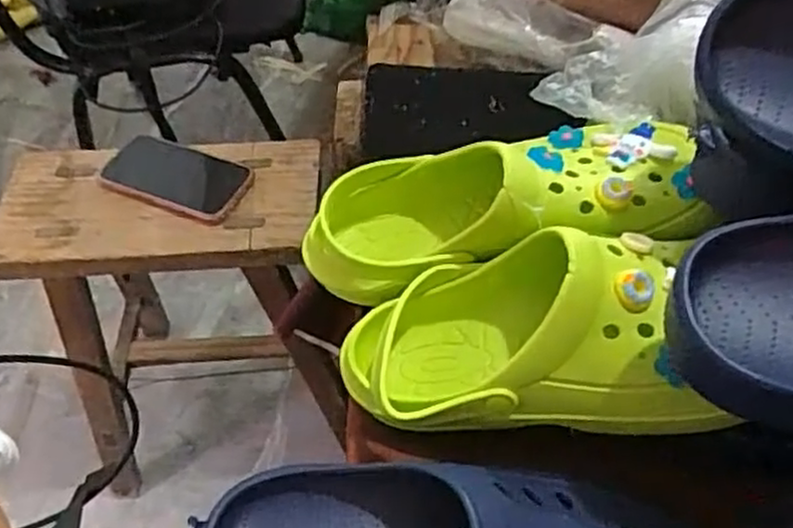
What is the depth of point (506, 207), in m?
0.454
